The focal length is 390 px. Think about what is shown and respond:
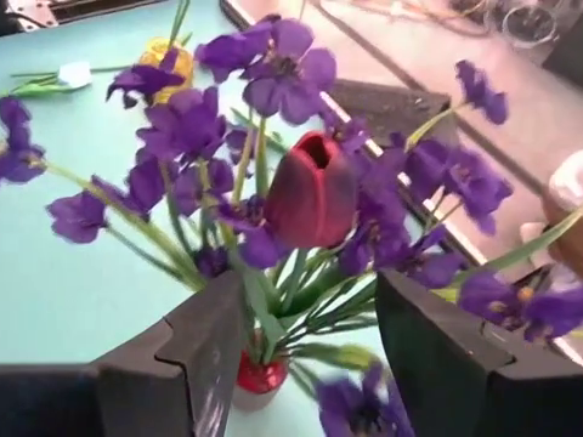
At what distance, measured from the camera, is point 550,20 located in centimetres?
254.8

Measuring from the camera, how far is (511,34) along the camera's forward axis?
261.3 centimetres

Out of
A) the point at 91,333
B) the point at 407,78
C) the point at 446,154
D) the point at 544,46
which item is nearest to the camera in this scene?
the point at 446,154

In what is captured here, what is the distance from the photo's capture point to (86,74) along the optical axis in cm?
57.4

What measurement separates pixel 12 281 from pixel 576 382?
509 millimetres

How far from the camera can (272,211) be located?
14.4 centimetres

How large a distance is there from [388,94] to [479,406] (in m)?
1.154

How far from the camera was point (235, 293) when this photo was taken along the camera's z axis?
8.8 centimetres

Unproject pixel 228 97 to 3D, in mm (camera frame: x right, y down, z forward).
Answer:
(-101, -195, 630)

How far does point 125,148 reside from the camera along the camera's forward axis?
54.2cm

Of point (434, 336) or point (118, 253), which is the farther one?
point (118, 253)

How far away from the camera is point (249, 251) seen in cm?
14.3

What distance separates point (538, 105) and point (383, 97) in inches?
64.67

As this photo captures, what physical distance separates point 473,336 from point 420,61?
8.329ft

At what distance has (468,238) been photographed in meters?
0.549

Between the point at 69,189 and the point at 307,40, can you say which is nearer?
the point at 307,40

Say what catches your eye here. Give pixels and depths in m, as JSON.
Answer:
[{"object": "dark red tulip", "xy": [309, 188], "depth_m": 0.133}]

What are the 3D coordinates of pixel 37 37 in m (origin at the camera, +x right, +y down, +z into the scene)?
(-0.413, -0.295, 0.618)
